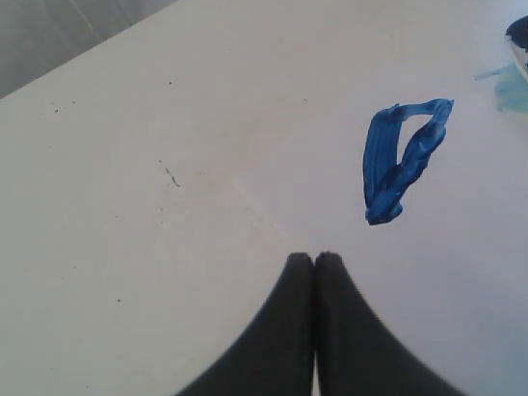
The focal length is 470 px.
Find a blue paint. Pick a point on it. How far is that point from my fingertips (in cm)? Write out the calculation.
Where the fingertips would meet: pixel (313, 288), depth ≈ 12.0 cm
Blue paint: pixel (388, 178), depth ≈ 38.7 cm
Forward = object depth − fingertip depth = 38.7 − 12.0 = 26.7 cm
Right of the fingertips ≈ 6.6 cm
Down from the fingertips ≈ -1.8 cm
Distance = √(forward² + right² + down²) = √(26.7² + 6.6² + (-1.8)²) = 27.6 cm
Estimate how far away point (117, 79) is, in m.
0.563
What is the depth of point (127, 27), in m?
0.656
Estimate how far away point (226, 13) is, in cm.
60.6
